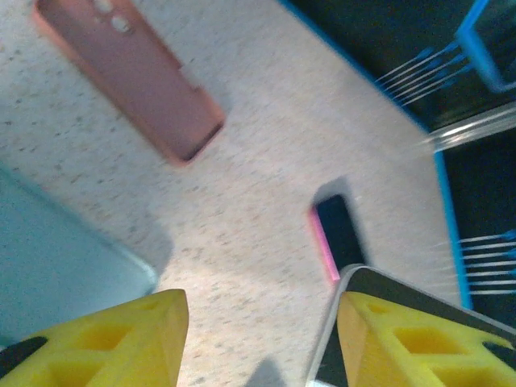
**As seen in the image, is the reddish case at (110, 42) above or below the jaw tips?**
Above.

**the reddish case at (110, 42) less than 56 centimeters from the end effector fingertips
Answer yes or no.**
Yes.

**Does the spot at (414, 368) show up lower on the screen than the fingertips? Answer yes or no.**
Yes.

